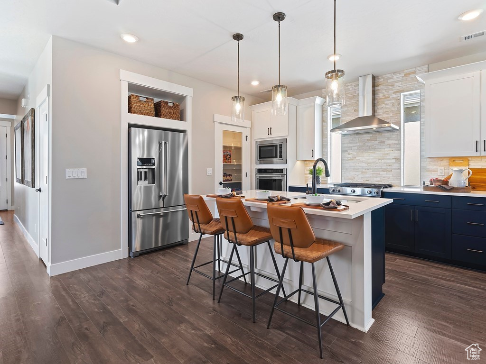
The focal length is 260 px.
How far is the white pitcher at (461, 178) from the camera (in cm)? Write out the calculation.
Endpoints: (451, 174), (471, 174)
Real size ~ 26.5 cm
Size in the image = 471 - 451 = 20 px
Distance = focal length * real size / size in the image = 260 * 26.5 / 20 = 344.5 cm
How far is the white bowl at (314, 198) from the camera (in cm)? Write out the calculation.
Endpoints: (305, 199), (324, 198)
Real size ~ 14.5 cm
Size in the image = sqrt((324 - 305)**2 + (199 - 198)**2) = 19 px
Distance = focal length * real size / size in the image = 260 * 14.5 / 19 = 198.4 cm
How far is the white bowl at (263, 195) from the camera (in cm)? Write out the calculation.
Endpoints: (256, 193), (271, 194)
Real size ~ 15.0 cm
Size in the image = sqrt((271 - 256)**2 + (194 - 193)**2) = 15 px
Distance = focal length * real size / size in the image = 260 * 15.0 / 15 = 260.0 cm
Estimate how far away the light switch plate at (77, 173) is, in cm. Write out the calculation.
Endpoints: (65, 173), (86, 173)
Real size ~ 26.1 cm
Size in the image = 86 - 65 = 21 px
Distance = focal length * real size / size in the image = 260 * 26.1 / 21 = 323.1 cm
